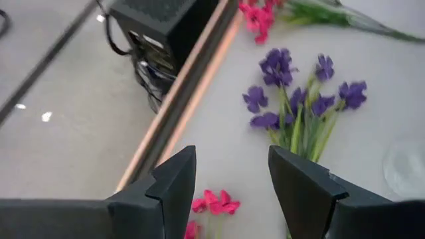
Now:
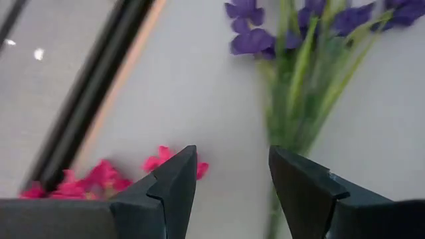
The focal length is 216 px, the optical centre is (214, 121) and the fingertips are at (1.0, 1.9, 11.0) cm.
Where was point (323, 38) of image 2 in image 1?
[307, 116]
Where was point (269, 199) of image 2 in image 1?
[281, 229]
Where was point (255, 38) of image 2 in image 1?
[267, 117]
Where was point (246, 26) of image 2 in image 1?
[258, 108]
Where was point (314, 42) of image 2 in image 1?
[302, 118]
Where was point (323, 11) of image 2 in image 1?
[305, 100]
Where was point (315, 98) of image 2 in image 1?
[307, 153]
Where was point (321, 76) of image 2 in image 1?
[309, 139]
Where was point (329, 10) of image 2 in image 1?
[309, 99]
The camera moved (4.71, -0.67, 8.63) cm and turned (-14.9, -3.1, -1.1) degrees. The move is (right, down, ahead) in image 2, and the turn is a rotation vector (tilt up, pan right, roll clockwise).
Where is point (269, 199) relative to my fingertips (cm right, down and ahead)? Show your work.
In image 1: (281, 229)
Lens distortion: small
Corrected for the turn = (281, 229) rotated by (14.9, 3.1, 1.1) degrees = (286, 168)
Parallax in y = 168 - 199 = -31 px
Pixels from centre = 168 - 121 = 47 px
Depth = (focal length * move down - pixels from centre * move ahead) / parallax = (216 * (-0.67) - 47 * 8.63) / (-31) = (-144.72 - 405.61) / (-31) = -550.33 / (-31) = 17.8 cm
Right of the camera = (x - centre x) * depth / focal length = (269 - 214) * 17.8 / 216 = 4.5 cm
Down from the camera = (y - centre y) * depth / focal length = (199 - 121) * 17.8 / 216 = 6.4 cm
Offset = (right, down, depth) - fingertips = (4.5, 6.4, 17.8) - (1.0, 1.9, 11.0) = (3.5, 4.5, 6.8) cm
Between the fingers? no
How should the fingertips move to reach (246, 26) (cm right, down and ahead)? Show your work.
In image 1: (258, 108)
Lens distortion: small
Corrected for the turn = (258, 108) rotated by (14.9, 3.1, 1.1) degrees = (274, 50)
Parallax in x = 274 - 246 = 28 px
Pixels from centre = 274 - 214 = 60 px
Depth = (focal length * move right - pixels from centre * move ahead) / parallax = (216 * 4.71 - 60 * 8.63) / 28 = (1017.36 - 517.8) / 28 = 499.56 / 28 = 17.8 cm
Right of the camera = (x - centre x) * depth / focal length = (246 - 214) * 17.8 / 216 = 2.6 cm
Down from the camera = (y - centre y) * depth / focal length = (26 - 121) * 17.8 / 216 = -7.8 cm
Offset = (right, down, depth) - fingertips = (2.6, -7.8, 17.8) - (1.0, 1.9, 11.0) = (1.6, -9.7, 6.8) cm
Between the fingers? no
